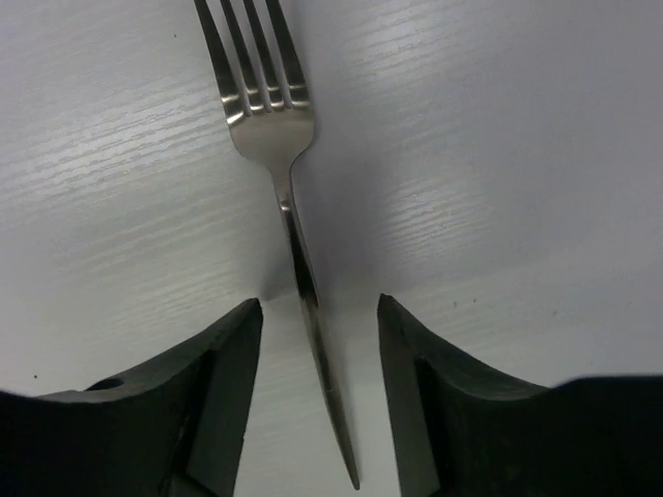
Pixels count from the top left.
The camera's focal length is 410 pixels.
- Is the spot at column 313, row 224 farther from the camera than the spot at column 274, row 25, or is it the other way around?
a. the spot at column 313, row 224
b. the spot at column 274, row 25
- a
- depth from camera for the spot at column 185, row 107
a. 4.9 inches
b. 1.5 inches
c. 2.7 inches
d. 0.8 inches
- a
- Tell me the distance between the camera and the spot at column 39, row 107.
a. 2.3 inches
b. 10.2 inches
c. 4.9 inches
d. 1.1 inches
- c
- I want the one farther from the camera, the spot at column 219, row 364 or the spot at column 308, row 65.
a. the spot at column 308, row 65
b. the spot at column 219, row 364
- a
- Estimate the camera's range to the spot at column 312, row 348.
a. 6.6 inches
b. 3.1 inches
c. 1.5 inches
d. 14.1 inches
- a
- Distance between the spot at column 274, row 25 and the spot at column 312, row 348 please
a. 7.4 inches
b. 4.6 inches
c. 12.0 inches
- b
